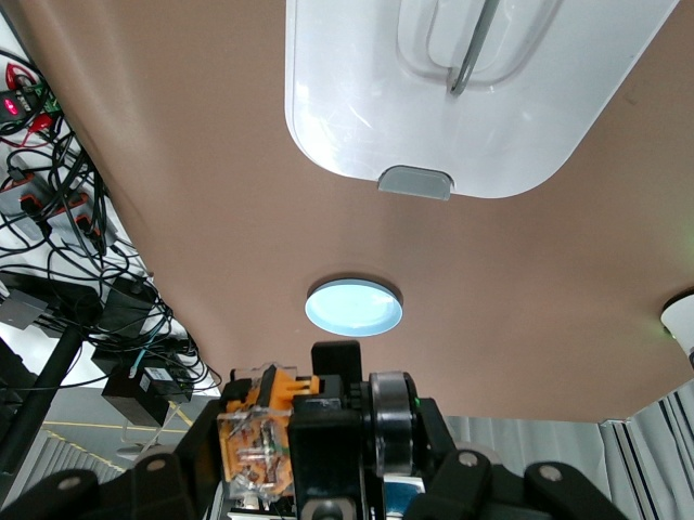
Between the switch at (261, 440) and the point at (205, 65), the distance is 439 millimeters.
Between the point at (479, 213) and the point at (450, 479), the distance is 540 millimeters.
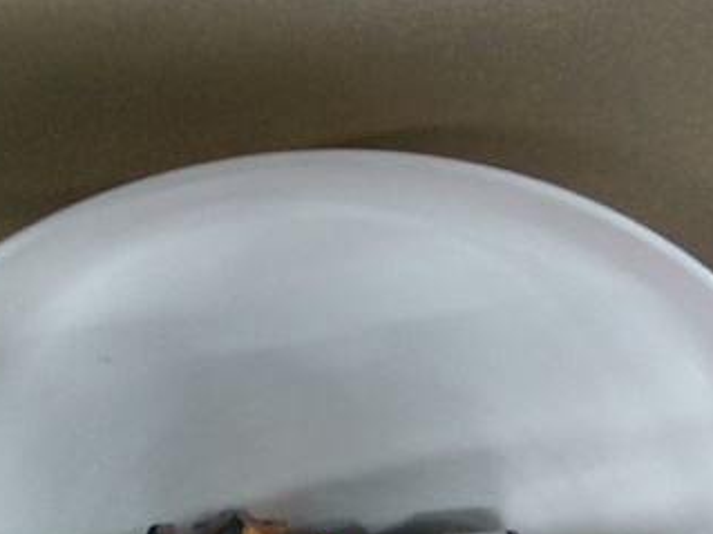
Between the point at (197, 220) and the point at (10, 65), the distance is 37 millimeters.
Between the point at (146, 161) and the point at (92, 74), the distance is 15 millimeters.
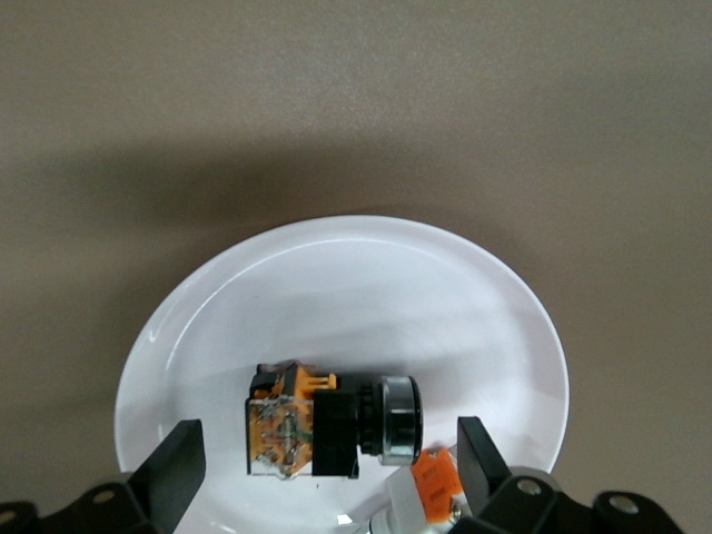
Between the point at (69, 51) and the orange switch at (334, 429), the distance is 162 millimeters.
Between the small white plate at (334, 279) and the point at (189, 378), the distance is 72 millimeters.
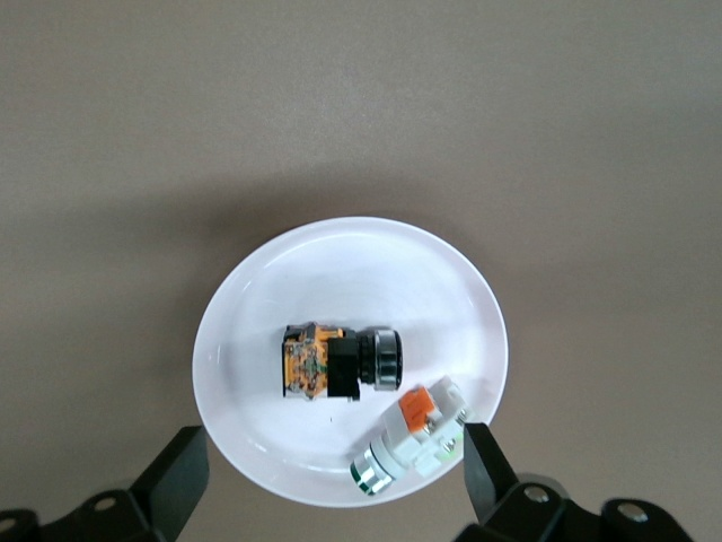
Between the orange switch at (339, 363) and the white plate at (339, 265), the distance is 56 millimeters.
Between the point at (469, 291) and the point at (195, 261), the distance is 163 millimeters.
